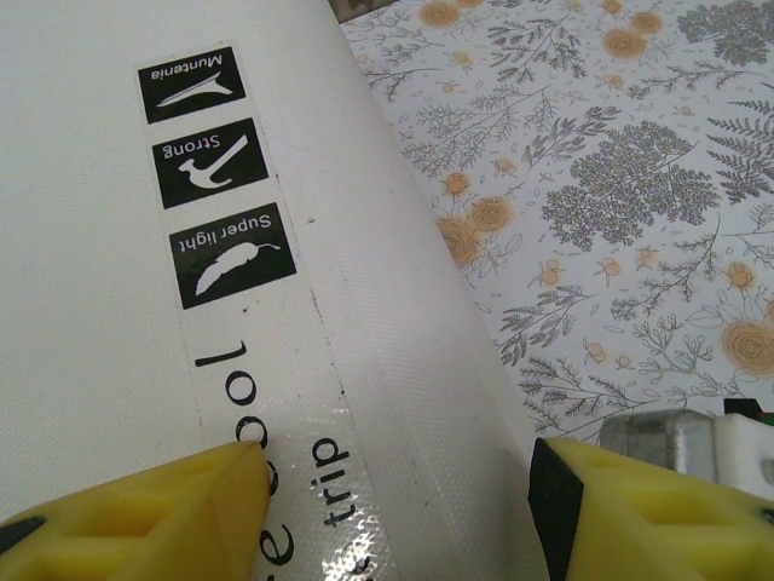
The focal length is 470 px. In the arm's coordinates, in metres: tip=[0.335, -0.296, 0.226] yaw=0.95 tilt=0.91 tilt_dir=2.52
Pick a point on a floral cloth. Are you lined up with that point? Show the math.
Floral cloth: at (587, 139)
Where the gripper would land if it went straight down: (400, 463)
Error right in the image ≈ 0.165 m
Error up in the image ≈ 0.280 m
Image right, in the arm's axes = (cos(yaw), sin(yaw)) = (cos(0.95), sin(0.95)) = (0.582, 0.813)
Image up, in the arm's axes = (-sin(yaw), cos(yaw)) = (-0.813, 0.582)
Move = error right × image right + error up × image up = 0.165 × (0.582, 0.813) + 0.280 × (-0.813, 0.582) = (-0.132, 0.297) m
Target = tip + move = (0.335, -0.296) + (-0.132, 0.297) = (0.203, 0.001) m
Distance to move = √((-0.132)² + 0.297²) = 0.325 m
Lined up (within 0.02 m)? 0.325 ≥ 0.02, so no
